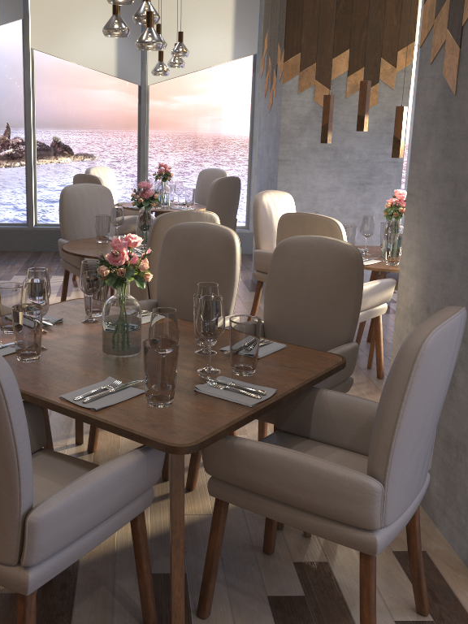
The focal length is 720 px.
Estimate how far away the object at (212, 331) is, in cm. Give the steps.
Endpoints: (210, 295), (210, 377)
Real size: about 26.1 cm
Size in the image = 377 - 295 = 82 px
Distance from the camera = focal length * real size / size in the image = 720 * 26.1 / 82 = 229.2 cm
